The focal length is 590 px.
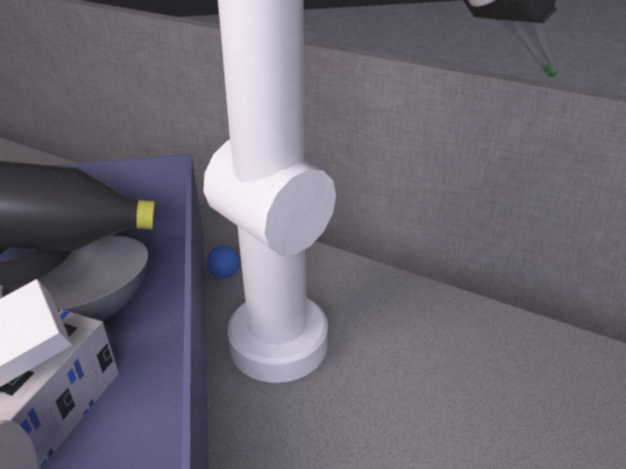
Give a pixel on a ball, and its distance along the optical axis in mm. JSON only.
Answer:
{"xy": [223, 262], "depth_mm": 689}

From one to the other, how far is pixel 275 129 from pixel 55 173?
27.0 centimetres

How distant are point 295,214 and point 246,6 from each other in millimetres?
165

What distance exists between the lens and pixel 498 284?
0.906m

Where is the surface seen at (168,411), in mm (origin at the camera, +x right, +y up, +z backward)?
(-136, -167, -556)

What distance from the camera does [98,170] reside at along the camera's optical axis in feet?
2.322

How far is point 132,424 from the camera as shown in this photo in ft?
1.786

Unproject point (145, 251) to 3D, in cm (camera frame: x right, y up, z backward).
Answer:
(-18.7, -1.9, -66.0)

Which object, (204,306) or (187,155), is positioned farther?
(187,155)

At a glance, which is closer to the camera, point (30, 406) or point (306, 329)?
point (30, 406)

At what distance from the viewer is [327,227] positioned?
1021 millimetres

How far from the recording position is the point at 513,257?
0.867 m

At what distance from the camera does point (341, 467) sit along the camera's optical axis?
51.1 cm

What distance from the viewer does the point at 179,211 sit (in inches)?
29.90

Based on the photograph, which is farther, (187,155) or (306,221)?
(187,155)

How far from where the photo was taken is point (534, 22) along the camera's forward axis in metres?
0.687

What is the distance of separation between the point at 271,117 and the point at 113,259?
0.356 metres

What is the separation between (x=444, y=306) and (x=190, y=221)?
299 mm
